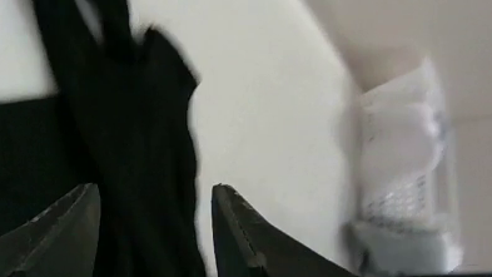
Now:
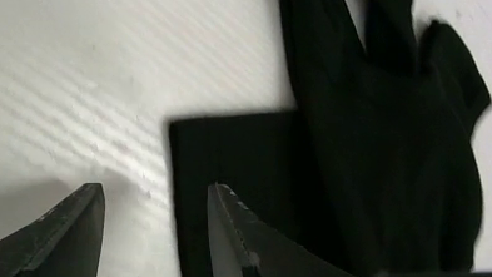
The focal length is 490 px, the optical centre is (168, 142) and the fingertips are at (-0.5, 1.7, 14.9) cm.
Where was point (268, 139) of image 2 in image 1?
[41, 117]
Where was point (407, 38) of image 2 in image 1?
[128, 38]
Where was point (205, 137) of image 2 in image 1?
out of view
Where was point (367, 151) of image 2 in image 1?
[113, 119]
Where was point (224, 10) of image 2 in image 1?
out of view
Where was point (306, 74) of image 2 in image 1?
[64, 70]
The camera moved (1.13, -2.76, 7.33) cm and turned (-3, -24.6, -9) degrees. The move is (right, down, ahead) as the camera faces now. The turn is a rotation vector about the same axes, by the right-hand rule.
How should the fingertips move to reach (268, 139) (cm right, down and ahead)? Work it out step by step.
Match in image 1: (41, 117)
Lens distortion: small
With the camera's turn undone = (41, 117) rotated by (3, 24.6, 9) degrees = (262, 89)
Disparity in y = 89 − 139 = -50 px
Pixels from centre = 89 − 142 = -53 px
Depth = (focal length × move down − pixels from centre × move ahead) ÷ disparity = (490 × (-2.76) − (-53) × 7.33) ÷ (-50) = (-1352.4 − (-388.49)) ÷ (-50) = -963.91 ÷ (-50) = 19.3 cm
Right of the camera = (x − centre x) × depth ÷ focal length = (268 − 168) × 19.3 ÷ 490 = 3.9 cm
Down from the camera = (y − centre y) × depth ÷ focal length = (139 − 142) × 19.3 ÷ 490 = -0.1 cm
From the fingertips = (right, down, depth) − fingertips = (3.9, -0.1, 19.3) − (-0.5, 1.7, 14.9) = (4.4, -1.8, 4.4) cm
If I closed now, would that point be between the fingertips? no
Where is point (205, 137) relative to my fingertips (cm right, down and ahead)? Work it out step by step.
Match in image 1: out of view, so can't triangulate
Depth by eye ≈ 18.6 cm
Right of the camera = (x − centre x) × depth ÷ focal length = (205 − 168) × 18.6 ÷ 490 = 1.4 cm
Down from the camera = (y − centre y) × depth ÷ focal length = (137 − 142) × 18.6 ÷ 490 = -0.2 cm
From the fingertips = (right, down, depth) − fingertips = (1.4, -0.2, 18.6) − (-0.5, 1.7, 14.9) = (1.9, -1.9, 3.7) cm
If I closed now, would that point be between the fingertips? no
